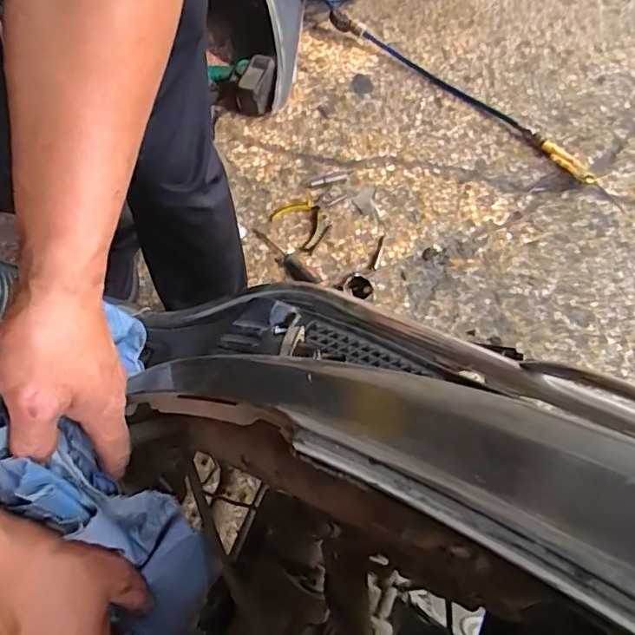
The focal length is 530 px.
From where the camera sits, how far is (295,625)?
438mm

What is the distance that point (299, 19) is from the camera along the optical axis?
122.8 cm

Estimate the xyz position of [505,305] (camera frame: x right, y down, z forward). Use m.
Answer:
(0.322, -0.020, 0.914)

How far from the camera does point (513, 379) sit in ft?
1.372

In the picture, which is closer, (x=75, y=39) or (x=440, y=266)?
(x=75, y=39)

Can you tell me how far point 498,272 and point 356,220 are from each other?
0.281 meters

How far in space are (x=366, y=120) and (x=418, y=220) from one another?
268 mm

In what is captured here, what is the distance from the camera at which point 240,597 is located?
49.4 cm

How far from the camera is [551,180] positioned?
1.026 meters

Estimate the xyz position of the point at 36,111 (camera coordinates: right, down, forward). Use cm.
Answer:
(-15.1, -11.1, 28.6)

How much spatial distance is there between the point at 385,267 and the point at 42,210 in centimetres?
74.4

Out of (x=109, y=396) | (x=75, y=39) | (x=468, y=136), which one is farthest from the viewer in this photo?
(x=468, y=136)

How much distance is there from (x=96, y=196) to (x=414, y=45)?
1103mm

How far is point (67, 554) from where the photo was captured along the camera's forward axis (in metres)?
0.312

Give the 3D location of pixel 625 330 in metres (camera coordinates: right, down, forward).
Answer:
(0.512, 0.021, 0.888)

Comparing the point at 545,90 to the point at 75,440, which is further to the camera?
the point at 545,90

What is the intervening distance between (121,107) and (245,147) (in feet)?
2.825

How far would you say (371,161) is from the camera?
3.526 ft

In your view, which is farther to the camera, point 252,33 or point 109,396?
point 252,33

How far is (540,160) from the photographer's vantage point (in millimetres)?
1032

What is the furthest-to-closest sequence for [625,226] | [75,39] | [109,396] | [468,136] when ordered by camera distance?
[468,136] → [625,226] → [109,396] → [75,39]

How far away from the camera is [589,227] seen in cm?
98.2

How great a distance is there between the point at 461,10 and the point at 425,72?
212mm
